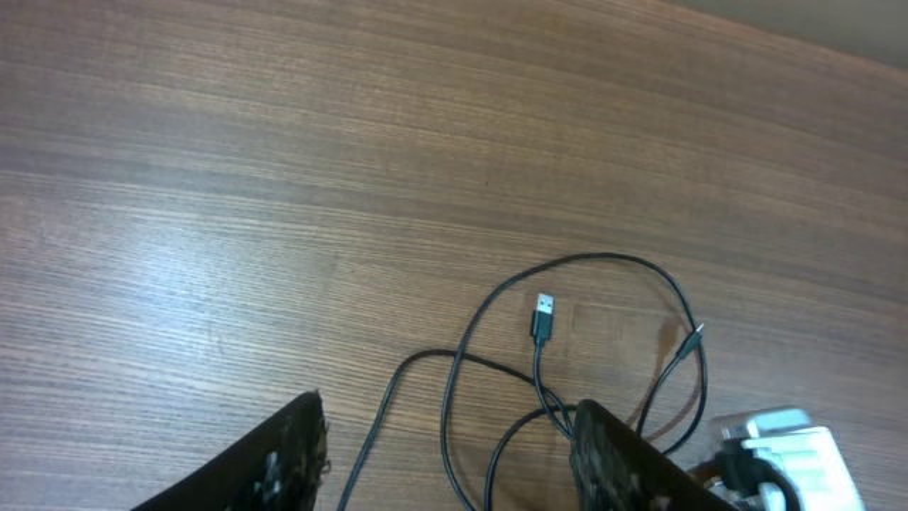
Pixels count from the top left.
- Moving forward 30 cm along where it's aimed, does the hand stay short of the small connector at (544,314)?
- no
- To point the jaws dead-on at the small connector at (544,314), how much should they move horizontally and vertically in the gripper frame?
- right 6.1 cm / down 10.0 cm
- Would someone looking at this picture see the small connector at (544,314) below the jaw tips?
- no
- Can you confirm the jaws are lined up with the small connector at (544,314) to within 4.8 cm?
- no
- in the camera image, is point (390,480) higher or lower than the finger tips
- lower
